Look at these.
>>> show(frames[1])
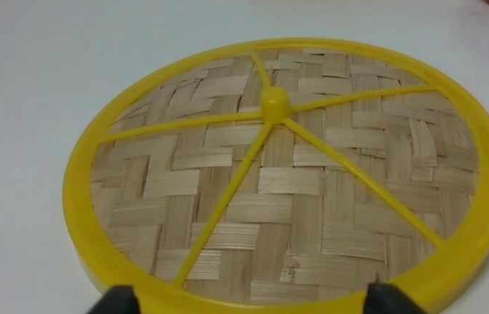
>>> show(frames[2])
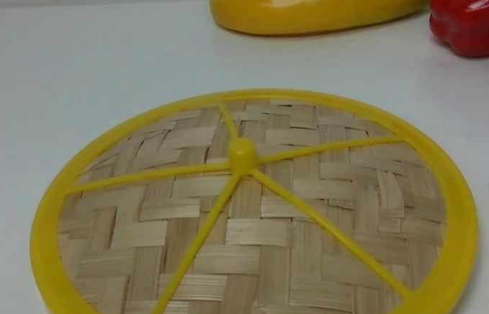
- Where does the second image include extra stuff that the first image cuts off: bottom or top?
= top
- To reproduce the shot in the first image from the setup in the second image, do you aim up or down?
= down
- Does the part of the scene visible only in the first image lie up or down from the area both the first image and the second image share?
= down
